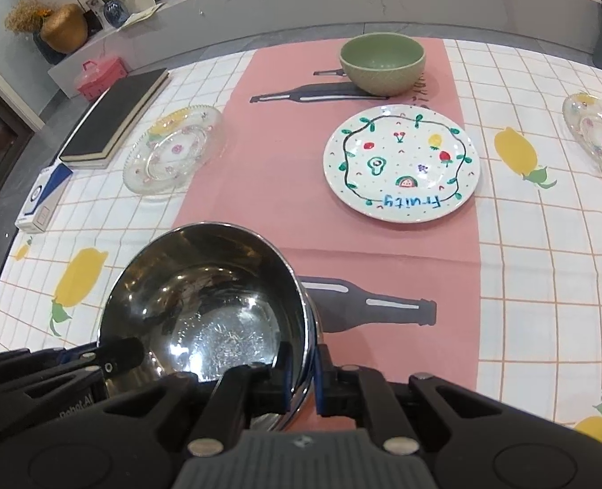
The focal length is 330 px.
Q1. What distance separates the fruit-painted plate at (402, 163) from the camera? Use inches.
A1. 11.5 in

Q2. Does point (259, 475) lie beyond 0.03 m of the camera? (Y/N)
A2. Y

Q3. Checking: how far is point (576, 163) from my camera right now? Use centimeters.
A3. 25.4 cm

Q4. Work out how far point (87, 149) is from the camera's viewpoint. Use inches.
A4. 17.1 in

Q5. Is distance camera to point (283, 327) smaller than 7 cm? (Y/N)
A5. N

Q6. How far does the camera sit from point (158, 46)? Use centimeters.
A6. 143.1 cm

